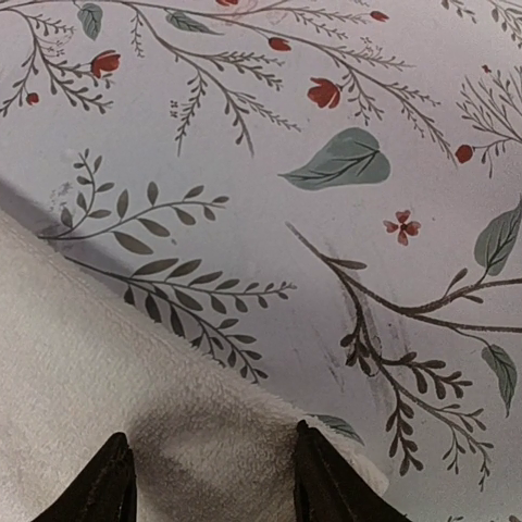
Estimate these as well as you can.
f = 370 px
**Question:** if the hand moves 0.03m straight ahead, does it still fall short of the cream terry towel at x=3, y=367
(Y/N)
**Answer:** N.

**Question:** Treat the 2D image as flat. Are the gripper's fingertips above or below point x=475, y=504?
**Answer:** Above.

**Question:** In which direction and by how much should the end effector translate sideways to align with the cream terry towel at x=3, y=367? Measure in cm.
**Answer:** left: 6.6

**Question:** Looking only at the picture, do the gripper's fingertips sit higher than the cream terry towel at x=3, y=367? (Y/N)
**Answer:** N.

